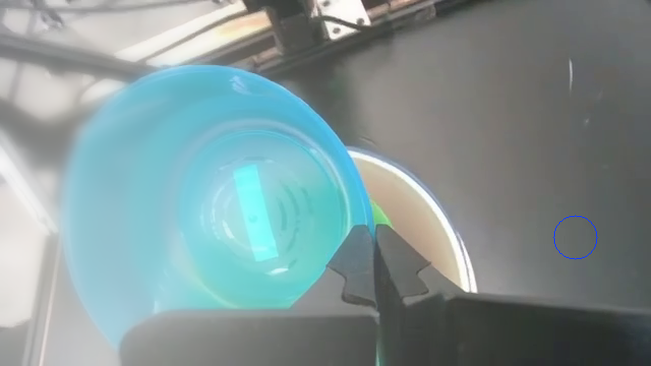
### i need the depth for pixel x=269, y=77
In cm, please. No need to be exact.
approximately 42 centimetres

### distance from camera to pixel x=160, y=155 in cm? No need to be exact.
approximately 14 centimetres

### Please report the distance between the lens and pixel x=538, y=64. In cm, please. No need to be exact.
approximately 35 centimetres

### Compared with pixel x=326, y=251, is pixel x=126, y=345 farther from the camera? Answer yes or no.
no

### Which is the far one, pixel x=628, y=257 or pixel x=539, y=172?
pixel x=539, y=172

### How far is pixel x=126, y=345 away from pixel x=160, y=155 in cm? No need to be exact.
approximately 12 centimetres

